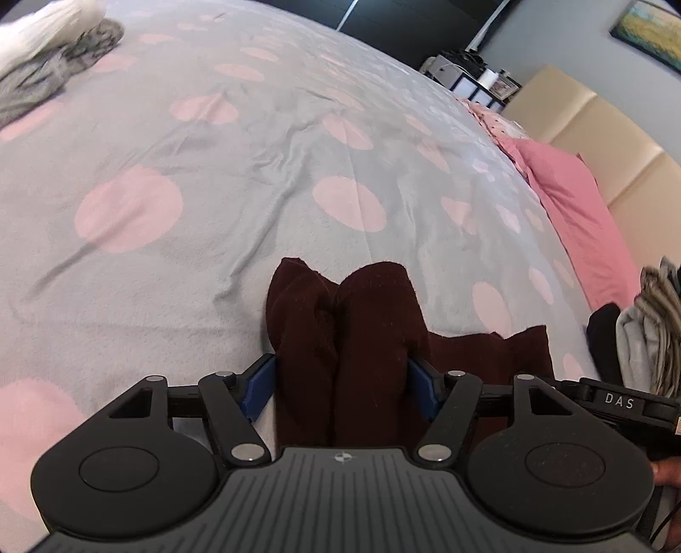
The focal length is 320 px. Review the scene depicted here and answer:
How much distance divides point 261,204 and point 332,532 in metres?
0.207

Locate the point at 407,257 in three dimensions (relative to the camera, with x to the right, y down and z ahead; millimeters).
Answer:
(55, -23, 266)

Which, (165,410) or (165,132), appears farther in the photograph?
(165,132)

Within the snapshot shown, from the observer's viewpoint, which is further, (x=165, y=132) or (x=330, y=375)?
(x=165, y=132)

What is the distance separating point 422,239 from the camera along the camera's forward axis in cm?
29.6

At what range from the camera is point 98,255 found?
0.441 ft

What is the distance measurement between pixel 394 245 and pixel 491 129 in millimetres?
1070

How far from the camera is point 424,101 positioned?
2.468 ft

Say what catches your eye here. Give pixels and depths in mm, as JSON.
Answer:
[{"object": "pink pillow", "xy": [575, 204], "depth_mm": 714}, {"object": "bed", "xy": [213, 170], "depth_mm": 210}]

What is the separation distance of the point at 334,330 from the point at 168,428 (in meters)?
0.083

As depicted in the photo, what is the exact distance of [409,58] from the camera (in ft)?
6.043

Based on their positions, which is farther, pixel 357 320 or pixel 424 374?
pixel 357 320

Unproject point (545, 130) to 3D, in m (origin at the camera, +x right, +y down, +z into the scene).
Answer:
(0.965, -0.730, 1.151)

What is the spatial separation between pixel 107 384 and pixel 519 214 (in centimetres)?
66.0

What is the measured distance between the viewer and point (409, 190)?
344mm

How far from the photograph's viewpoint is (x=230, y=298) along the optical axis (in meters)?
0.164

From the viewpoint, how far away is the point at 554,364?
302 mm

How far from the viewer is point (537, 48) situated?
1284 mm
